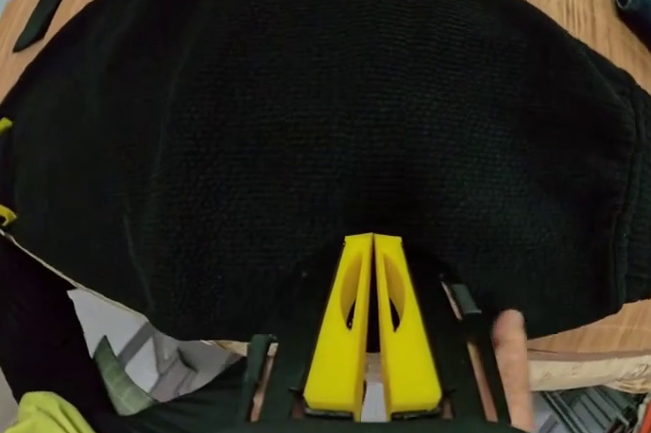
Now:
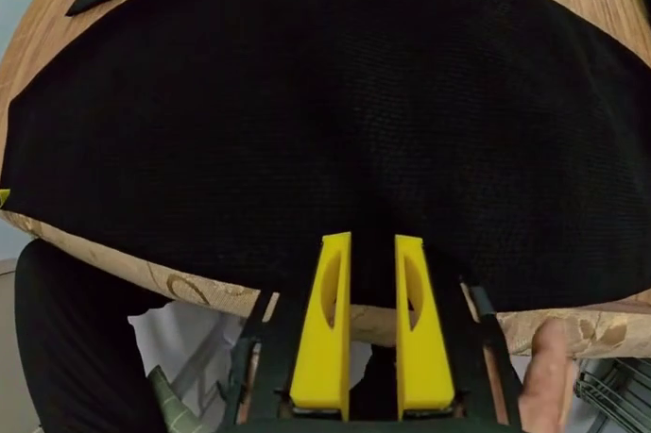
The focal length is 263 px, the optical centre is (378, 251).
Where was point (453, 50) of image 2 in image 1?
[198, 80]
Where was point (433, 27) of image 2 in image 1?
[187, 57]
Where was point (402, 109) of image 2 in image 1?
[150, 162]
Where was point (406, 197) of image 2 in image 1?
[156, 243]
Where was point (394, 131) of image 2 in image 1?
[145, 184]
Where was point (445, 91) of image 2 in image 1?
[183, 133]
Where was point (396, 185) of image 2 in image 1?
[149, 233]
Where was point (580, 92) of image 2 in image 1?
[380, 84]
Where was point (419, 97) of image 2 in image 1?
[162, 146]
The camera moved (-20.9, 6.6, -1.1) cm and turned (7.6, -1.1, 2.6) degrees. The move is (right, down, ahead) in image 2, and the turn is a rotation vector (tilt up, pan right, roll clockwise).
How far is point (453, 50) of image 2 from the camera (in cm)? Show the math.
Same point in image 1: (198, 80)
Lens distortion: too large to triangulate
Depth ≈ 18.4 cm
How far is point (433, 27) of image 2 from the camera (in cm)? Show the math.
Same point in image 1: (187, 57)
Lens distortion: too large to triangulate
Depth ≈ 18.0 cm
